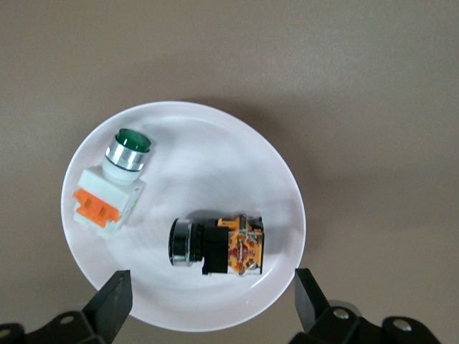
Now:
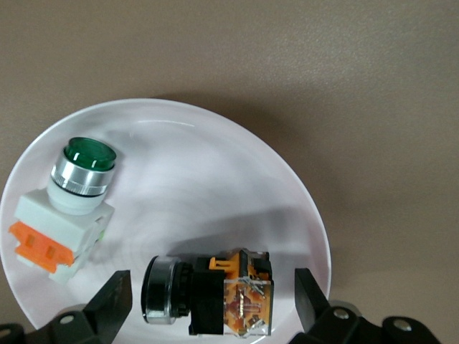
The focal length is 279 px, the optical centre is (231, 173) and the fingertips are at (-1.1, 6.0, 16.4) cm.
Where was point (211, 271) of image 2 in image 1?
[219, 227]
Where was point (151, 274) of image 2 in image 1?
[175, 230]
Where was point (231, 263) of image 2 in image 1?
[233, 222]
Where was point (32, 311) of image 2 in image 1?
[83, 261]
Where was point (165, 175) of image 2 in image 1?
[185, 158]
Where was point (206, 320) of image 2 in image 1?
[215, 262]
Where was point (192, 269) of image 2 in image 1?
[204, 228]
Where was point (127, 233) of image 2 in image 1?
[155, 202]
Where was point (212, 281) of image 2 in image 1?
[219, 233]
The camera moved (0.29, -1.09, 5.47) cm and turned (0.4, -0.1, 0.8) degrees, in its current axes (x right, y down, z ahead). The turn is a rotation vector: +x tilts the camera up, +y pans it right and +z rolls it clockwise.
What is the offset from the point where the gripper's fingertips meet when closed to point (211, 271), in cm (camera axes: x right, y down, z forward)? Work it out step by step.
Same point in image 1: (219, 227)
Lens distortion: small
Corrected for the turn = (219, 227) rotated by (-0.4, 0.1, -0.8) degrees = (220, 229)
Disparity in y = 229 - 271 = -42 px
Pixels from centre = 229 - 173 = 56 px
Depth = (focal length × move down - pixels from centre × move ahead) / disparity = (279 × (-1.09) - 56 × 5.47) / (-42) = (-304.11 - 306.32) / (-42) = -610.43 / (-42) = 14.5 cm
Right of the camera = (x - centre x) × depth / focal length = (211 - 231) × 14.5 / 279 = -1.0 cm
Down from the camera = (y - centre y) × depth / focal length = (271 - 173) × 14.5 / 279 = 5.1 cm
Offset = (right, down, depth) - fingertips = (-1.0, 5.1, 14.5) - (-1.1, 6.0, 16.4) = (0.1, -0.9, -1.9) cm
Would the fingertips close on that exact spot? maybe
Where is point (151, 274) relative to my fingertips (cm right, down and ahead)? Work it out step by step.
Same point in image 1: (175, 230)
Lens distortion: small
Corrected for the turn = (175, 230) rotated by (-0.4, 0.1, -0.8) degrees = (176, 233)
Disparity in y = 233 - 274 = -41 px
Pixels from centre = 233 - 173 = 60 px
Depth = (focal length × move down - pixels from centre × move ahead) / disparity = (279 × (-1.09) - 60 × 5.47) / (-41) = (-304.11 - 328.2) / (-41) = -632.31 / (-41) = 15.4 cm
Right of the camera = (x - centre x) × depth / focal length = (151 - 231) × 15.4 / 279 = -4.4 cm
Down from the camera = (y - centre y) × depth / focal length = (274 - 173) × 15.4 / 279 = 5.6 cm
Offset = (right, down, depth) - fingertips = (-4.4, 5.6, 15.4) - (-1.1, 6.0, 16.4) = (-3.3, -0.4, -1.0) cm
Would the fingertips close on that exact spot? maybe
